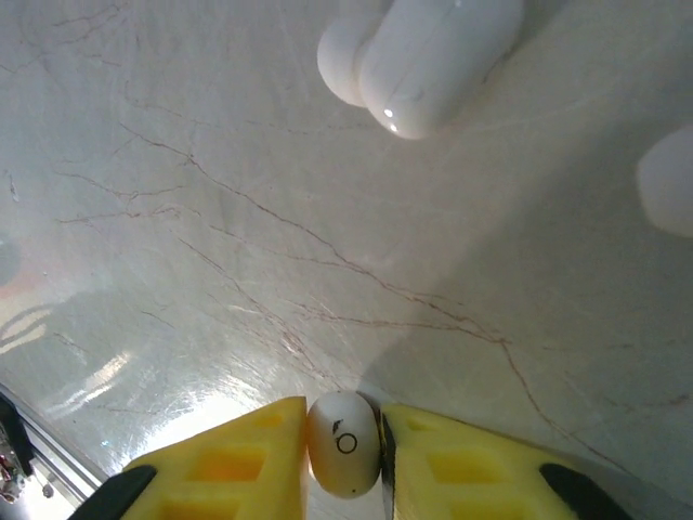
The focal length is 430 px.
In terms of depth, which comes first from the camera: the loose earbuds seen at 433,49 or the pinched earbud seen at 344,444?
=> the loose earbuds
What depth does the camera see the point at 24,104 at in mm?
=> approx. 137 mm
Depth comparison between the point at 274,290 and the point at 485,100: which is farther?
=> the point at 274,290
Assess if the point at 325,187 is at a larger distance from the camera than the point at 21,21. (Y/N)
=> N
